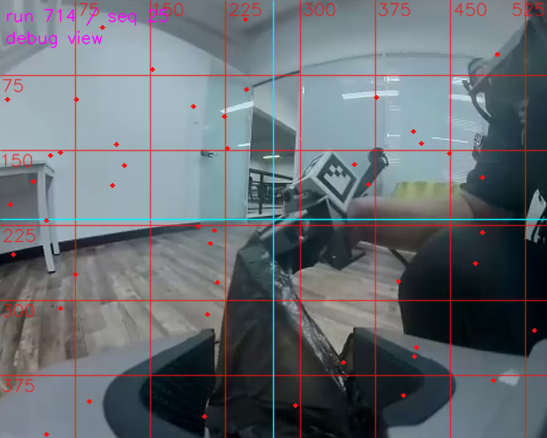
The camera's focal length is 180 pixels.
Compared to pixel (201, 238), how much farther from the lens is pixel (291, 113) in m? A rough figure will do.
By about 1.8 metres.

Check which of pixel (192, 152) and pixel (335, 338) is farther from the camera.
Looks like pixel (192, 152).

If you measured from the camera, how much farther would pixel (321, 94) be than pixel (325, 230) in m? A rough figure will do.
Close to 1.9 metres.

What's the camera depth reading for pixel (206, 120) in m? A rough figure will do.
It's about 2.4 metres away.

